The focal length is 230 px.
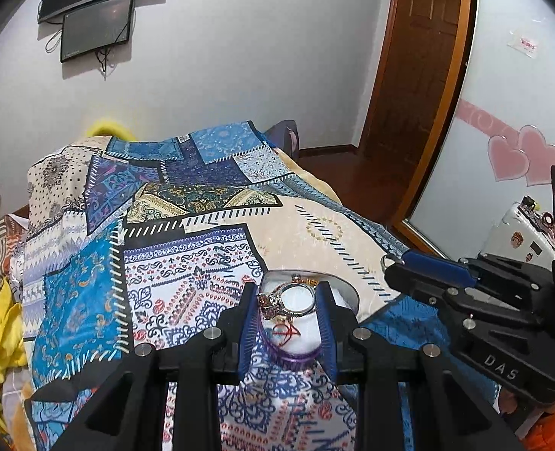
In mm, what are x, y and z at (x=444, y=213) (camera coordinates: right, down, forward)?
(860, -66, 983)

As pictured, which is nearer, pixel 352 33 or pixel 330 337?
pixel 330 337

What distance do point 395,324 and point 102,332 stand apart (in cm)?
30.7

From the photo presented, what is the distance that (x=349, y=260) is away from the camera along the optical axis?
28.9cm

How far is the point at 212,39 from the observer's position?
976 millimetres

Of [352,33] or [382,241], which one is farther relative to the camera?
[352,33]

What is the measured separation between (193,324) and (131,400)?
179mm

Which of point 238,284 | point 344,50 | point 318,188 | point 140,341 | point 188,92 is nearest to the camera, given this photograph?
point 140,341

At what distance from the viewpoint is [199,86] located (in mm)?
1142

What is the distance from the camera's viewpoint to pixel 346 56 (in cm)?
144.6

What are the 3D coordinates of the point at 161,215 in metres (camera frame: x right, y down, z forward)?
(-0.160, -0.014, 0.293)

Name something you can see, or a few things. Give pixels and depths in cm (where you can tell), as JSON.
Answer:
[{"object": "purple heart-shaped tin", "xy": [293, 356], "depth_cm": 16.5}, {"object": "gold bangle", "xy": [306, 280]}]

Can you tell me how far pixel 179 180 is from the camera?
551mm

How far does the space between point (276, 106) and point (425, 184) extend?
3.596ft

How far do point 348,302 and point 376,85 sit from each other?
2108 millimetres

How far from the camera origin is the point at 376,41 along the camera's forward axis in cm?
142.0

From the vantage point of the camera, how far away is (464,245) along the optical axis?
90.6 cm

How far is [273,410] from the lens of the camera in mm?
151
